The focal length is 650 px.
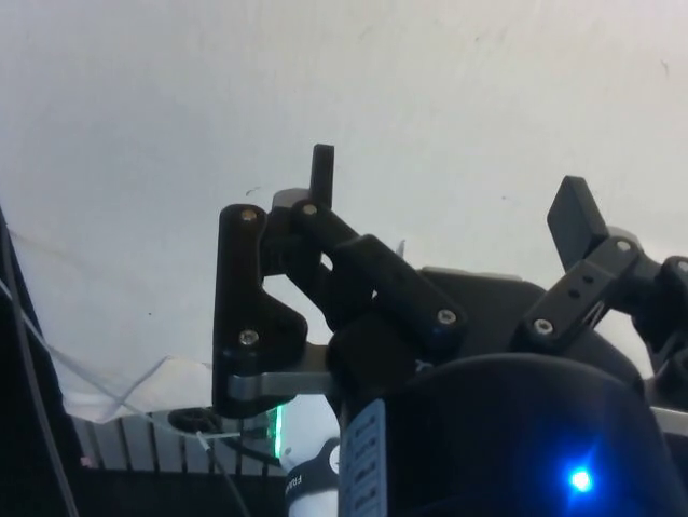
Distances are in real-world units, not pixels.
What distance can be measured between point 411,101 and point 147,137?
221mm

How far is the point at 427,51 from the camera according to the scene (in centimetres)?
50.0

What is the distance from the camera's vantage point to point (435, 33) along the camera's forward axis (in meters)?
0.490

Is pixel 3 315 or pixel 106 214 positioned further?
pixel 3 315

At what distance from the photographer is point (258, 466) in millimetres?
1002

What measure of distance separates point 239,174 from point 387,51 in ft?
0.559

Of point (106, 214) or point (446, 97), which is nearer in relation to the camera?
point (446, 97)

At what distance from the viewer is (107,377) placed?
80.4cm

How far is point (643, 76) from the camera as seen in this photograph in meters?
0.516

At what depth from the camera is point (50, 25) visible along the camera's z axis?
48.3 cm

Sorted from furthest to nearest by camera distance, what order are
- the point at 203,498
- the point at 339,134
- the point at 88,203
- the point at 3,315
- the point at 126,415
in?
the point at 203,498
the point at 126,415
the point at 3,315
the point at 88,203
the point at 339,134

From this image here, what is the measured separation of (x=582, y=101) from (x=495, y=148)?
0.251 ft

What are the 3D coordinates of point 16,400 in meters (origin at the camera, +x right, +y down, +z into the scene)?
(-0.448, 0.195, 0.903)

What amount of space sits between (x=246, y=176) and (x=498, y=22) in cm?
24.4

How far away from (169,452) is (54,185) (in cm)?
50.7

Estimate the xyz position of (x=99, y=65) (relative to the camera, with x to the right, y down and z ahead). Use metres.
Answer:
(-0.186, -0.147, 0.507)

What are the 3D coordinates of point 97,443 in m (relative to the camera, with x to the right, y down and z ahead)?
(-0.349, 0.261, 0.933)

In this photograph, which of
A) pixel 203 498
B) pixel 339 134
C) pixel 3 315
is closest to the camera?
pixel 339 134

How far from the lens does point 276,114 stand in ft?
1.766

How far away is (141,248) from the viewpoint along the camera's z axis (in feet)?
2.124

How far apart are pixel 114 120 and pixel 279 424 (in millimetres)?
392

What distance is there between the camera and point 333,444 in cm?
71.1
